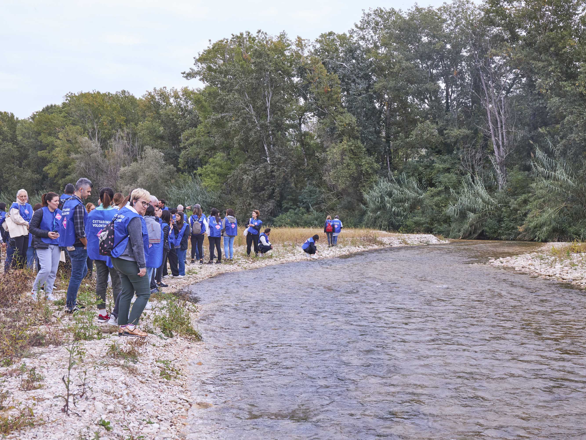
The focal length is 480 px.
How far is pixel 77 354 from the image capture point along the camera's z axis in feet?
18.6

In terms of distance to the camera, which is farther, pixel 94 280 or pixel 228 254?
pixel 228 254

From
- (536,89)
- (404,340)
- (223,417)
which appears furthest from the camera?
(536,89)

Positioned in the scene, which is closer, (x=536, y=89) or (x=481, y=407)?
(x=481, y=407)

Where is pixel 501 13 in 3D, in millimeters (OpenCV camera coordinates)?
(13981, -13822, 32401)

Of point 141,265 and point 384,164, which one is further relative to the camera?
point 384,164

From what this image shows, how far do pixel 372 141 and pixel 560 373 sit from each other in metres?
42.0

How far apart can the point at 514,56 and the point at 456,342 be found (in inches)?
1184

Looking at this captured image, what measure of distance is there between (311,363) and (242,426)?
83.1 inches

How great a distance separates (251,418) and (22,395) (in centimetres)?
227

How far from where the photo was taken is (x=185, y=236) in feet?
48.1

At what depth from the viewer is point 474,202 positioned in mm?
35798

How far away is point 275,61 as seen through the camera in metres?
48.1

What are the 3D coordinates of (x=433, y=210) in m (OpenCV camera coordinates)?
(11.53, -0.75, 39.51)

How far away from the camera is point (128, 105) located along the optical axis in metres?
72.8

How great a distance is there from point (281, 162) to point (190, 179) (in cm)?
1578

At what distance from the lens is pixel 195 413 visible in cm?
528

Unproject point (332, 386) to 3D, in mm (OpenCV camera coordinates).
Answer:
(488, 2066, 5968)

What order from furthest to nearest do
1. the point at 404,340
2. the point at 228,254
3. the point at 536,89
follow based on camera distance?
1. the point at 536,89
2. the point at 228,254
3. the point at 404,340

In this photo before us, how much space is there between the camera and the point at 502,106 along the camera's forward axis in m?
40.3

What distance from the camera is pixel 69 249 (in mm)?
8363

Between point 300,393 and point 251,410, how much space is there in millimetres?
699

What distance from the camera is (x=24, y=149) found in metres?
77.8
